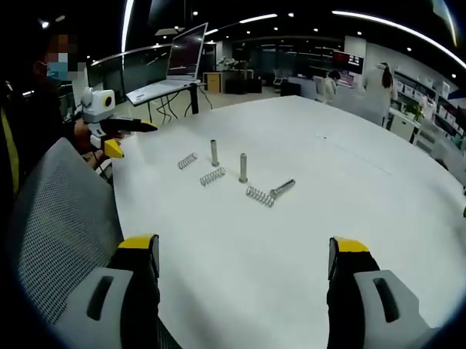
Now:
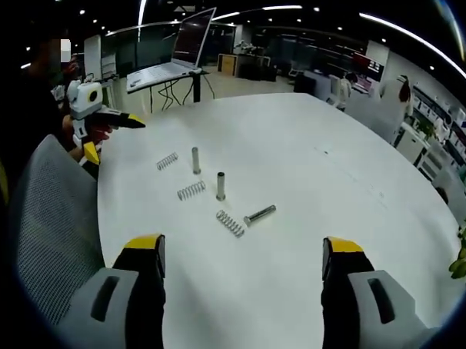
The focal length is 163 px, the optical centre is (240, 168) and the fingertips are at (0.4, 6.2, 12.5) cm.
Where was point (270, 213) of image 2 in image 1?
[291, 186]
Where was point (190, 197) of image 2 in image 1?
[213, 182]
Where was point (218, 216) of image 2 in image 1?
[248, 192]
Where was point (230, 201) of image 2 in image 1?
[253, 181]
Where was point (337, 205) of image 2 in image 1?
[348, 176]
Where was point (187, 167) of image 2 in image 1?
[205, 163]
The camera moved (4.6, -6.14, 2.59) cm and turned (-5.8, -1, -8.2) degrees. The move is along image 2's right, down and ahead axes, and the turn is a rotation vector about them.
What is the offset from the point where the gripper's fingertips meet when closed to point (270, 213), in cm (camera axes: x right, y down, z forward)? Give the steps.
Match in image 1: (291, 186)
Lens distortion: small
Without the rotation = (291, 186) rotated by (5.8, 1, 8.2) degrees = (292, 177)
Parallax in y = 177 - 213 = -36 px
Pixels from centre = 177 - 168 = 9 px
Depth = (focal length · move down - pixels from centre · move ahead) / parallax = (163 · (-6.14) - 9 · 2.59) / (-36) = (-1000.82 - 23.31) / (-36) = -1024.13 / (-36) = 28.4 cm
Right of the camera ≈ 5.4 cm
Down from the camera ≈ 8.0 cm
From the fingertips = (right, down, depth) - fingertips = (5.4, 8.0, 28.4) - (0.4, 6.2, 12.5) = (5.0, 1.8, 15.9) cm
Would the fingertips close on that exact spot? no
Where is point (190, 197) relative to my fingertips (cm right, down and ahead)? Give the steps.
Match in image 1: (213, 182)
Lens distortion: small
Without the rotation = (213, 182) rotated by (5.8, 1, 8.2) degrees = (215, 162)
Parallax in y = 162 - 197 = -35 px
Pixels from centre = 162 - 168 = -6 px
Depth = (focal length · move down - pixels from centre · move ahead) / parallax = (163 · (-6.14) - (-6) · 2.59) / (-35) = (-1000.82 - (-15.54)) / (-35) = -985.28 / (-35) = 28.2 cm
Right of the camera ≈ -9.1 cm
Down from the camera ≈ 5.3 cm
From the fingertips = (right, down, depth) - fingertips = (-9.1, 5.3, 28.2) - (0.4, 6.2, 12.5) = (-9.5, -0.9, 15.7) cm
Would the fingertips close on that exact spot? no
